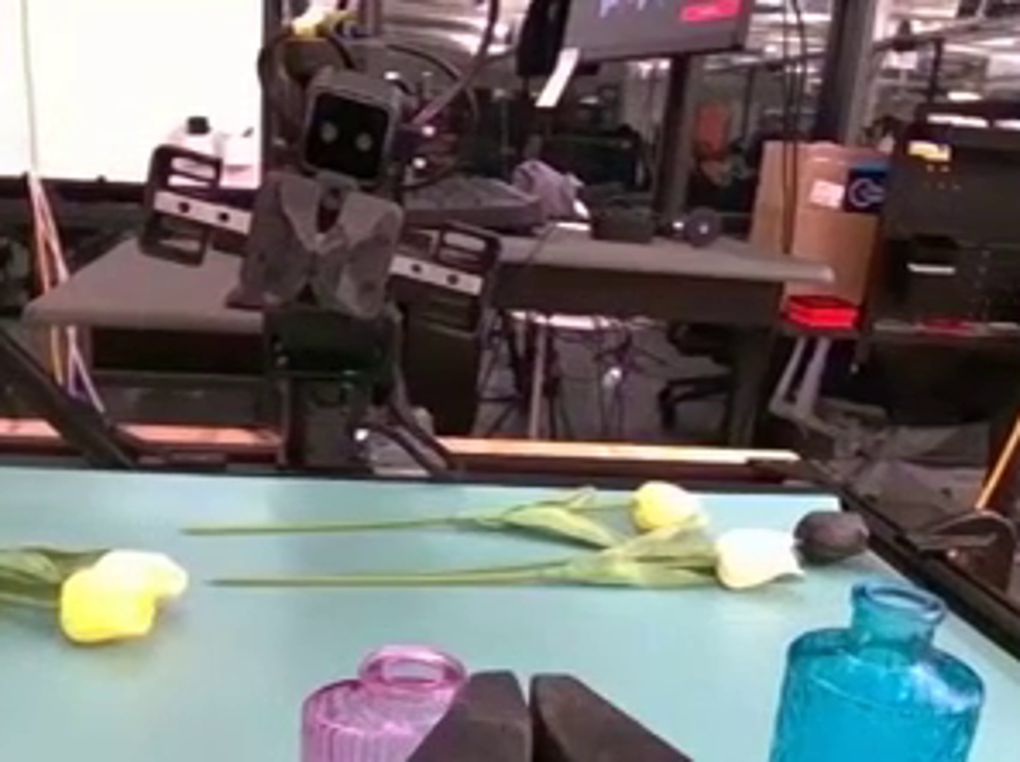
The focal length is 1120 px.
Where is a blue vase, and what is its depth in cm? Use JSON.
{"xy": [880, 701], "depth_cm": 35.7}
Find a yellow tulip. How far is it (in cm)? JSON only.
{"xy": [667, 509], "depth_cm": 72.3}
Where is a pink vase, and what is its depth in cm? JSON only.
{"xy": [376, 712], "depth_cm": 34.6}
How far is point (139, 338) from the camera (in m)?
1.066
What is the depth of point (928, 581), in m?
0.673
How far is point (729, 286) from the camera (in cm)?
107.8
